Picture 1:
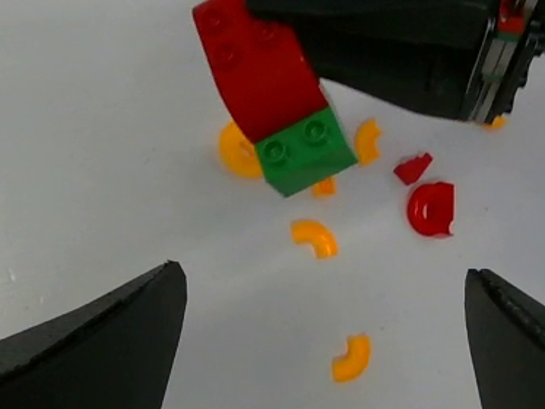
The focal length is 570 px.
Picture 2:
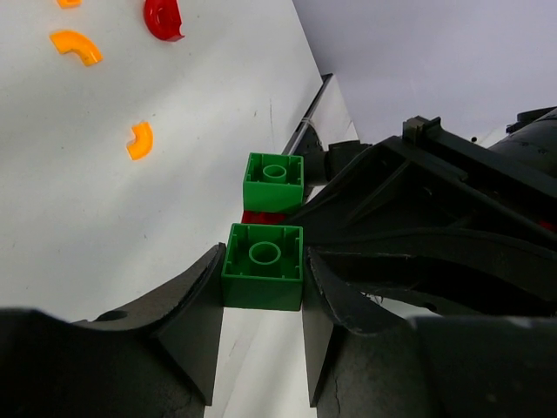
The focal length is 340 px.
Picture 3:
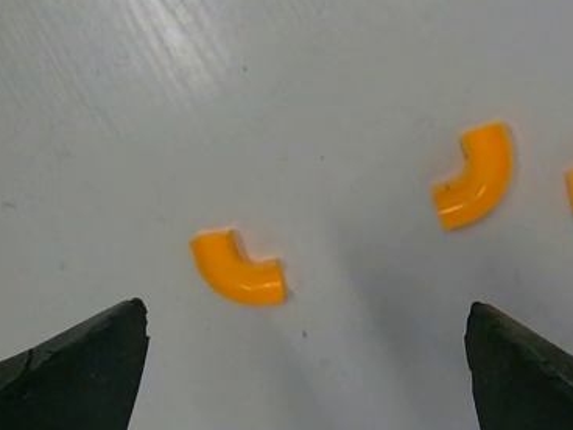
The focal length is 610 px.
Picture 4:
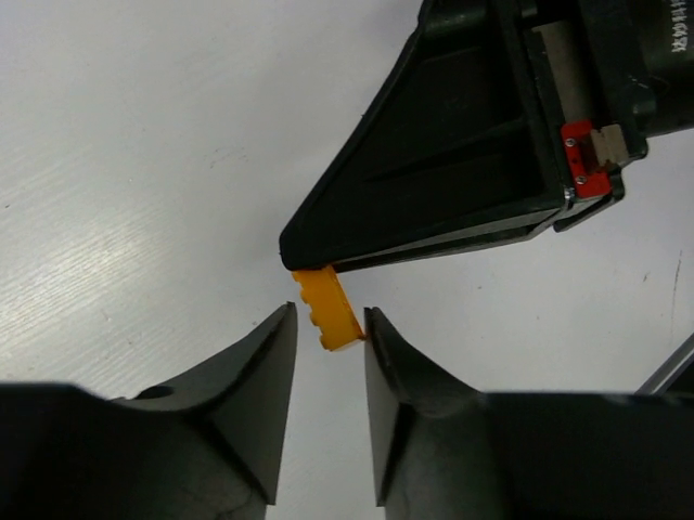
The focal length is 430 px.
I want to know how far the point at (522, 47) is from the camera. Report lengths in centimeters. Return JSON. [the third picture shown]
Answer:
{"estimate_cm": 21.4}
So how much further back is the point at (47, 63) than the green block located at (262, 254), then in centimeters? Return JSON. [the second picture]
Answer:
{"estimate_cm": 15.0}
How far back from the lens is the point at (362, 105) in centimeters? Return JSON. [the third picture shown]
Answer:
{"estimate_cm": 22.9}
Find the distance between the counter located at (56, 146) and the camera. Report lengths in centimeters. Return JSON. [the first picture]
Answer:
{"estimate_cm": 40.7}
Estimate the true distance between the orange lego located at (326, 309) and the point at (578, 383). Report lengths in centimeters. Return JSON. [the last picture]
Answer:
{"estimate_cm": 34.9}
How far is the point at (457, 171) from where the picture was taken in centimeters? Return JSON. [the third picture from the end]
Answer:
{"estimate_cm": 14.7}
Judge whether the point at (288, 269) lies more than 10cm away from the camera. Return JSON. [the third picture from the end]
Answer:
{"estimate": true}
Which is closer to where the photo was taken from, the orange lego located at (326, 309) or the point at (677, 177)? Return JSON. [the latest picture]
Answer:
{"estimate": "orange lego located at (326, 309)"}
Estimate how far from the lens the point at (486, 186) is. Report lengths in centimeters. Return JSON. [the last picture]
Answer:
{"estimate_cm": 11.9}
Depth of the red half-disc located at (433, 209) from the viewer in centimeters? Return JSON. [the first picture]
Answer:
{"estimate_cm": 49.3}
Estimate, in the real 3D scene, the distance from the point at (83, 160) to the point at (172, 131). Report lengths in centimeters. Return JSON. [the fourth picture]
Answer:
{"estimate_cm": 5.5}
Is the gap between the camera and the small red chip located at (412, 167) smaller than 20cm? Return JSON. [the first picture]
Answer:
{"estimate": false}
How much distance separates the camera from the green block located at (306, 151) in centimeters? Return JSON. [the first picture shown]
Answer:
{"estimate_cm": 19.9}
